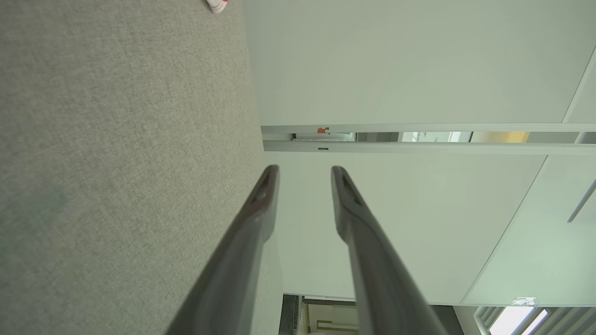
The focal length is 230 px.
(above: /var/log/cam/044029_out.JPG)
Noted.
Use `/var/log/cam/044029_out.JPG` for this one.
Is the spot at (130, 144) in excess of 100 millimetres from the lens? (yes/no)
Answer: Yes
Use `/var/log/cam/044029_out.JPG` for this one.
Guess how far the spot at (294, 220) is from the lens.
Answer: 978 millimetres
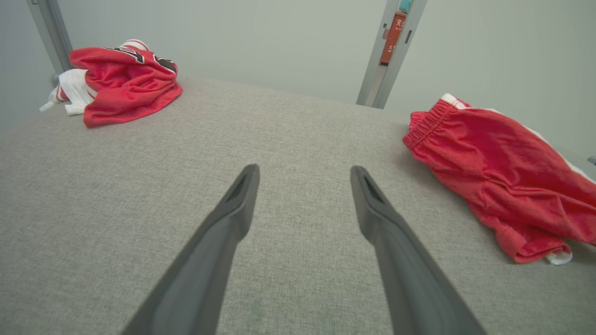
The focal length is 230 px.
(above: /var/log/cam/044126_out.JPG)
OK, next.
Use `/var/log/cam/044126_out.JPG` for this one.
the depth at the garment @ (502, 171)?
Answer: 219 millimetres
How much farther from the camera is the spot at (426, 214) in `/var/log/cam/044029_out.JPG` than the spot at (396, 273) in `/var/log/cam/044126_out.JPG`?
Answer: 842 millimetres
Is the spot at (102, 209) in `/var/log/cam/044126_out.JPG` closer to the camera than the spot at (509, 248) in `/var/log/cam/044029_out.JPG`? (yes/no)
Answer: Yes
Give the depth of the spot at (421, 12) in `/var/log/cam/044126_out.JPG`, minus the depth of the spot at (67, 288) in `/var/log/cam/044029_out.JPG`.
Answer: 489 millimetres
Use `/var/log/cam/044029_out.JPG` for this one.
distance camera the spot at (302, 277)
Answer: 1186 millimetres
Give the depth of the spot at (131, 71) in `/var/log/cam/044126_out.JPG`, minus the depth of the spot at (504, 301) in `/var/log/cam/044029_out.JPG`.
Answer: -858 millimetres
